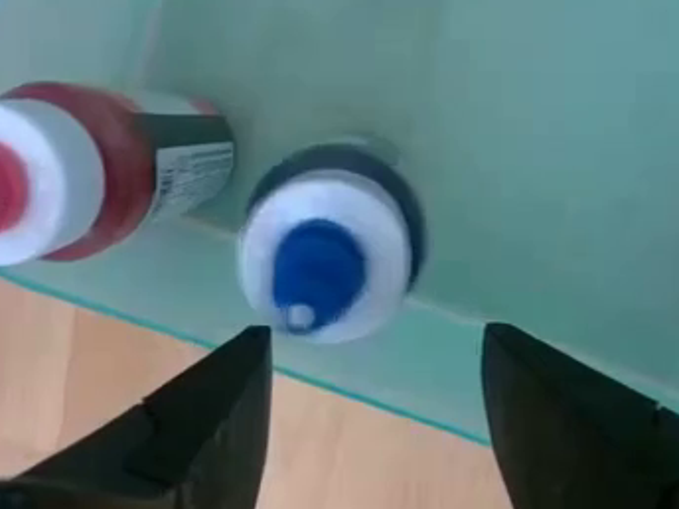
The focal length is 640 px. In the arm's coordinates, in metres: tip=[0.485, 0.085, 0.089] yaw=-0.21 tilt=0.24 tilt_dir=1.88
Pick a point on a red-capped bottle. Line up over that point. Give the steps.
Red-capped bottle: pixel (46, 168)
Spot straight below the gripper: (395, 266)
Offset right in the picture ≈ -0.052 m
Offset up in the picture ≈ 0.033 m
Picture right, in the arm's axes = (cos(yaw), sin(yaw)) = (cos(-0.21), sin(-0.21)) = (0.978, -0.208)
Picture up, in the arm's axes = (-sin(yaw), cos(yaw)) = (0.208, 0.978)
Move = offset right * picture right + offset up * picture up = -0.052 * (0.978, -0.208) + 0.033 * (0.208, 0.978) = (-0.044, 0.043) m
Target = tip + move = (0.485, 0.085) + (-0.044, 0.043) = (0.441, 0.128) m
Length of the move = sqrt((-0.044)^2 + 0.043^2) = 0.062 m
Lined up already (within 0.02 m)? 0.062 >= 0.02, so no
